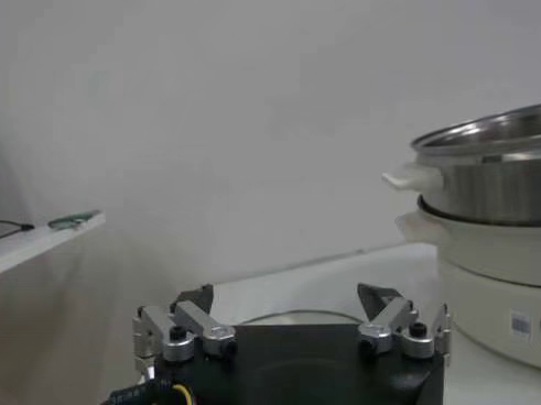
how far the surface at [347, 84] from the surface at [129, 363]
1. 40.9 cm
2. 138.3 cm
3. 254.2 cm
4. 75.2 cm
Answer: 4. 75.2 cm
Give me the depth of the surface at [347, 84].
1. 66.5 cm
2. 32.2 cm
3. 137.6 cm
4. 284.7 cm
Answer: 1. 66.5 cm
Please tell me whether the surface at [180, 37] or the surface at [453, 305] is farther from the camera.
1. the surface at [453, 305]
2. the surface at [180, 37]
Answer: 2. the surface at [180, 37]
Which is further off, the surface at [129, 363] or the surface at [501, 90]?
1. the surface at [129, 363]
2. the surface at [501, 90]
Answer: 1. the surface at [129, 363]
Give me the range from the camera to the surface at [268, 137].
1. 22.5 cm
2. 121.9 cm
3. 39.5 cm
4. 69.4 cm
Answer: 4. 69.4 cm
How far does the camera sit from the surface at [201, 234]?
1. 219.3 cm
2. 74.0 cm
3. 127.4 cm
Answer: 2. 74.0 cm
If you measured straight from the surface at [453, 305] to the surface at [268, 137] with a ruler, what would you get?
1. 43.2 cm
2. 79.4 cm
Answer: 1. 43.2 cm
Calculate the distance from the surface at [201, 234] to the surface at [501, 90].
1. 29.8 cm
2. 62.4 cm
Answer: 2. 62.4 cm
